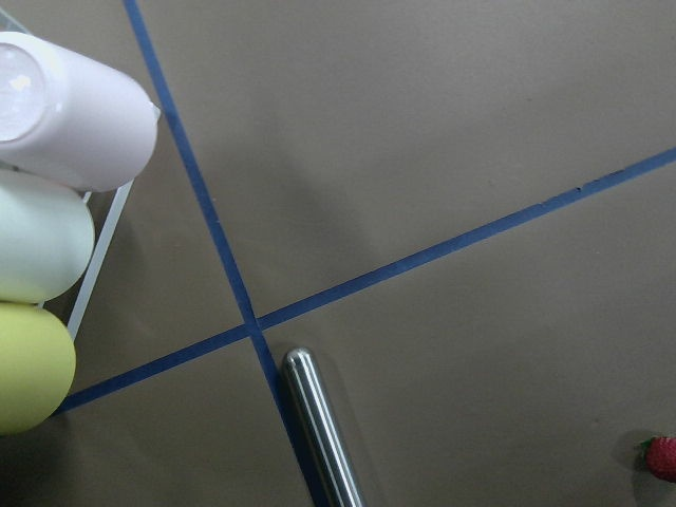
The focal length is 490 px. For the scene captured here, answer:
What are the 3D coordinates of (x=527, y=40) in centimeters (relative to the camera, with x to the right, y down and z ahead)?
(14.7, -16.8, 38.1)

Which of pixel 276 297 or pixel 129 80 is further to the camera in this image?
pixel 276 297

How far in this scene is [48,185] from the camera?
0.870 feet

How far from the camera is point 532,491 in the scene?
0.351m

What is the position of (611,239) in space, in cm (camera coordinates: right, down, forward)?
(20.4, -1.3, 36.7)

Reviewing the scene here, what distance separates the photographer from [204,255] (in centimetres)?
36.8

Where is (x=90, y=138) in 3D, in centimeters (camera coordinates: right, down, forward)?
(-12.3, -5.8, 24.3)

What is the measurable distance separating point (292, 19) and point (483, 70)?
154 mm

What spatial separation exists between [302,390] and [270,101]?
0.217 m

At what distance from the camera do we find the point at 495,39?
381 mm

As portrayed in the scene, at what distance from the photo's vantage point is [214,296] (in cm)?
36.5

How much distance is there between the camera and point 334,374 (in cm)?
36.0

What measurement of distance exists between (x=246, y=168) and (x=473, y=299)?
197mm

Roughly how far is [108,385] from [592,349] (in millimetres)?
356

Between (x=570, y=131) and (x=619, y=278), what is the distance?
116 millimetres

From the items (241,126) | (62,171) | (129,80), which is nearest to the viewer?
(62,171)

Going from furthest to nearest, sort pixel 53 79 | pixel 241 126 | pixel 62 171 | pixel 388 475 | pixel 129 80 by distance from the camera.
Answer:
pixel 241 126, pixel 388 475, pixel 129 80, pixel 62 171, pixel 53 79

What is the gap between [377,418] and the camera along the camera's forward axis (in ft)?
1.169

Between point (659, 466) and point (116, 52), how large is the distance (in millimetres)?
499

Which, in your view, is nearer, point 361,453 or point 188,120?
point 361,453

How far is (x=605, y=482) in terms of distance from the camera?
35.1cm

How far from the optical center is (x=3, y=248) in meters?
0.237

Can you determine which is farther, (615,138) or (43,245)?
(615,138)
